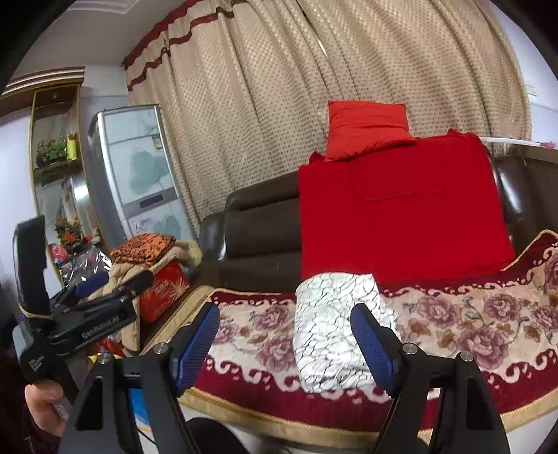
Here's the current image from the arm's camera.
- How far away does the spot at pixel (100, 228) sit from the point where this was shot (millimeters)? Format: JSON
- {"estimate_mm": 1014}
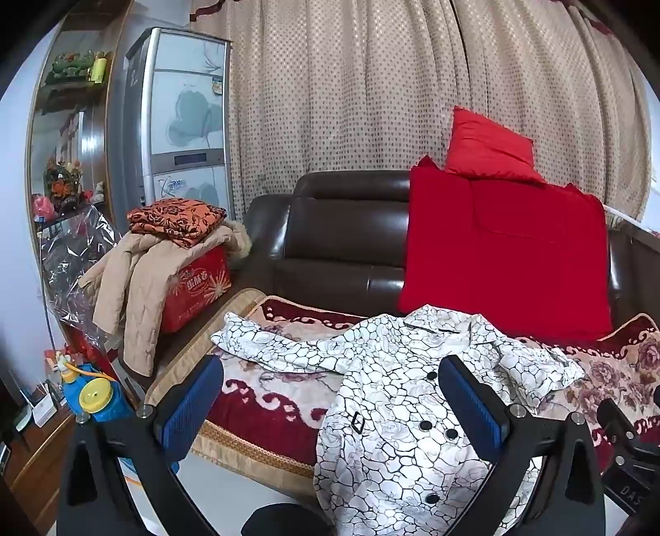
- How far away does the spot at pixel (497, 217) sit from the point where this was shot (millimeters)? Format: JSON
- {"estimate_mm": 703}
